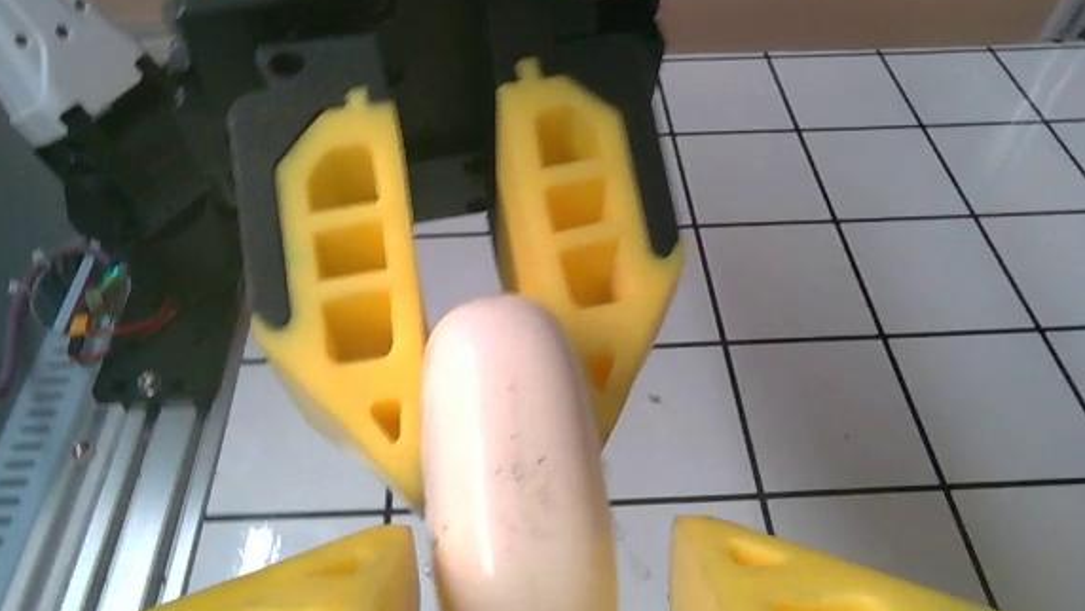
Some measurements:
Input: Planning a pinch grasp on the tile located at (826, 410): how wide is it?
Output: 94mm
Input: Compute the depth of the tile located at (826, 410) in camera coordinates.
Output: 434mm
